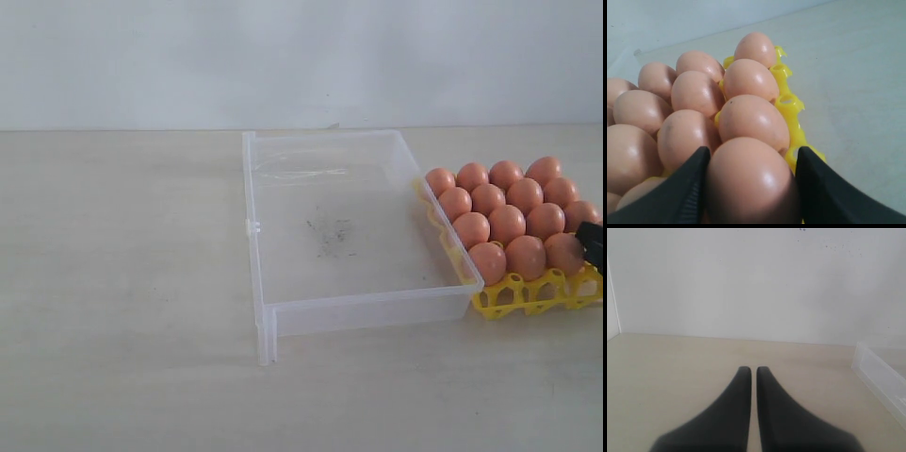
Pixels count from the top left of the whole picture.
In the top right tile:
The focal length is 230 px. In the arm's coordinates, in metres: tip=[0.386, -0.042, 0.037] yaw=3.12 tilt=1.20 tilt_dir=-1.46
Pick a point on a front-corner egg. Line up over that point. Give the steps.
Front-corner egg: at (752, 182)
Where the gripper would land: (755, 163)
Offset right in the image ≈ 0.006 m
Offset up in the image ≈ -0.023 m
Image right, in the arm's axes = (cos(yaw), sin(yaw)) = (cos(3.12), sin(3.12)) = (-1.000, 0.022)
Image up, in the arm's axes = (-sin(yaw), cos(yaw)) = (-0.022, -1.000)
Move = offset right × image right + offset up × image up = 0.006 × (-1.000, 0.022) + (-0.023) × (-0.022, -1.000) = (-0.005, 0.023) m
Target = tip + move = (0.386, -0.042) + (-0.005, 0.023) = (0.381, -0.019) m
Length of the move = √((-0.005)² + 0.023²) = 0.024 m
Lined up before moving (within 0.02 m)? 0.024 ≥ 0.02, so no
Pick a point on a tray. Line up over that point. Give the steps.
Tray: at (787, 99)
Where the gripper would land: (755, 163)
Offset right in the image ≈ 0.021 m
Offset up in the image ≈ 0.050 m
Image right, in the arm's axes = (cos(yaw), sin(yaw)) = (cos(3.12), sin(3.12)) = (-1.000, 0.022)
Image up, in the arm's axes = (-sin(yaw), cos(yaw)) = (-0.022, -1.000)
Move = offset right × image right + offset up × image up = 0.021 × (-1.000, 0.022) + 0.050 × (-0.022, -1.000) = (-0.022, -0.050) m
Target = tip + move = (0.386, -0.042) + (-0.022, -0.050) = (0.364, -0.092) m
Length of the move = √((-0.022)² + (-0.050)²) = 0.055 m
Lined up before moving (within 0.02 m)? 0.055 ≥ 0.02, so no
